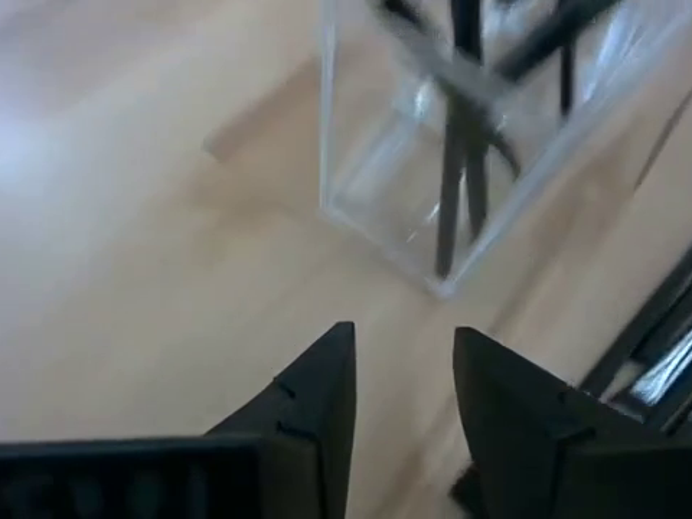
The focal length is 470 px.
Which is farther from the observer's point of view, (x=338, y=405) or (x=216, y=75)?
(x=216, y=75)

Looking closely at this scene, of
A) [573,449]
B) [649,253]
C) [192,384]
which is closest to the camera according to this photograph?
[573,449]

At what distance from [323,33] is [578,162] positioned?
0.120m

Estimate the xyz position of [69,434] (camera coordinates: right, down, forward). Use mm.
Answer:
(-73, 47, 127)

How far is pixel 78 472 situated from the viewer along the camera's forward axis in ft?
0.120

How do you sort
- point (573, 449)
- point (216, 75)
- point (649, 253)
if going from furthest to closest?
point (216, 75)
point (649, 253)
point (573, 449)

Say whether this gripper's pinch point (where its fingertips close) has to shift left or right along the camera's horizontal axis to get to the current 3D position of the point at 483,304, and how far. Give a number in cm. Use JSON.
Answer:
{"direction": "right", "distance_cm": 3.0}

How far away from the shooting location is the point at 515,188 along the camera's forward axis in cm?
17.4

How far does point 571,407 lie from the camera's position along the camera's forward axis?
6.6 centimetres

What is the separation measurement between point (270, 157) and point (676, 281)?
0.504ft

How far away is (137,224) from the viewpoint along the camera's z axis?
0.155 metres

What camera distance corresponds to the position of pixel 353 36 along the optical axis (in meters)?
0.204

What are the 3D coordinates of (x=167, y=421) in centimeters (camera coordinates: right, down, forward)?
(-4.9, 4.5, 13.0)

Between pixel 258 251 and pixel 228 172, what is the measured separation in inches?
1.32

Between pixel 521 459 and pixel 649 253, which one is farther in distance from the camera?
pixel 649 253

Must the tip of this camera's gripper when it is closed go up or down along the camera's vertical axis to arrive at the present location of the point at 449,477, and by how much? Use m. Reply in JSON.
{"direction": "down", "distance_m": 0.041}

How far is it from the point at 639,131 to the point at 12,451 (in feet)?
0.750

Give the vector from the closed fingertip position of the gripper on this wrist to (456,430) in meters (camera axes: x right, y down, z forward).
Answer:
(0.017, 0.030, 0.026)

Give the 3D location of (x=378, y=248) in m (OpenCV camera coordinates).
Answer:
(0.011, -0.004, 0.158)

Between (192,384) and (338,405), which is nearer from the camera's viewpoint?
(338,405)

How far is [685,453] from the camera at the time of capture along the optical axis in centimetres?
3.9

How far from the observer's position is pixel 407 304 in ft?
0.493

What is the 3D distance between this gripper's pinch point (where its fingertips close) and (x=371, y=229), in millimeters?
61

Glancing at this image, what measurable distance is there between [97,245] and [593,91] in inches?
8.16

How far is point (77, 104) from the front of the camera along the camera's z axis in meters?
0.175

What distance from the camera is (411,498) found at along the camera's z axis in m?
0.126

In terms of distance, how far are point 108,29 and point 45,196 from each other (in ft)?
0.265
